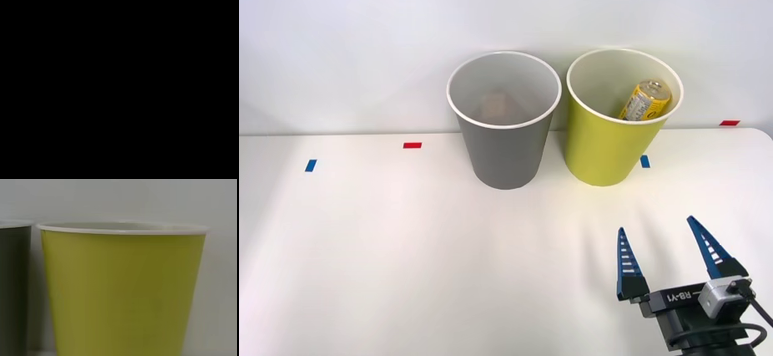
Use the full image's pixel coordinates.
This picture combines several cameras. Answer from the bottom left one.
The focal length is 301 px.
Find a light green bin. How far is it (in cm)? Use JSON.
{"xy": [122, 322], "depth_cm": 31.4}
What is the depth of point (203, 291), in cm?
47.5
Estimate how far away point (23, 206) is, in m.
0.456
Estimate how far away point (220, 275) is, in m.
0.463
